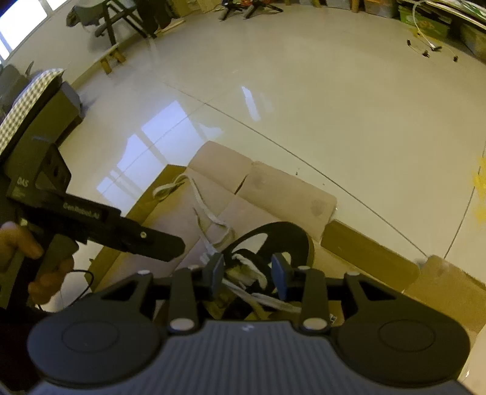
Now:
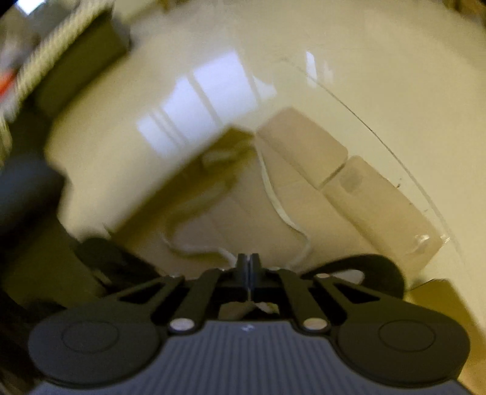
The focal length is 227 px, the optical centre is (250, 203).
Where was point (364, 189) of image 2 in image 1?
[266, 183]
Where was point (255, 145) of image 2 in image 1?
[187, 174]
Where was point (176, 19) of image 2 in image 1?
[118, 79]
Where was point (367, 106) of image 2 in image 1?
[270, 124]
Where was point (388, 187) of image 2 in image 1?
[284, 176]
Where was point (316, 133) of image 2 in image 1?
[229, 154]
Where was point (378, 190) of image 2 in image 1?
[277, 180]
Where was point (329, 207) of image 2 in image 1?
[245, 203]
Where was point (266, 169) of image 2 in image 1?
[197, 189]
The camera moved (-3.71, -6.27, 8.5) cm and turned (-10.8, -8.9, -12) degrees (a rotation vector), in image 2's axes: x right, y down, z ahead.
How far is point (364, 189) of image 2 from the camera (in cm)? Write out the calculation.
In image 1: (266, 183)
Lens distortion: too large to triangulate
Depth by eye: about 22.0 cm
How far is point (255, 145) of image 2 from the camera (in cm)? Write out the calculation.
In image 1: (187, 174)
Lens distortion: small
With the camera's turn undone = (187, 174) rotated by (10.8, 8.9, 12) degrees = (233, 121)
Disparity in y = 121 - 145 = -24 px
Pixels from centre = 121 - 203 = -82 px
Depth = (focal length * move down - pixels from centre * move ahead) / disparity = (227 * (-6.27) - (-82) * 8.5) / (-24) = (-1423.29 - (-697)) / (-24) = -726.29 / (-24) = 30.3 cm
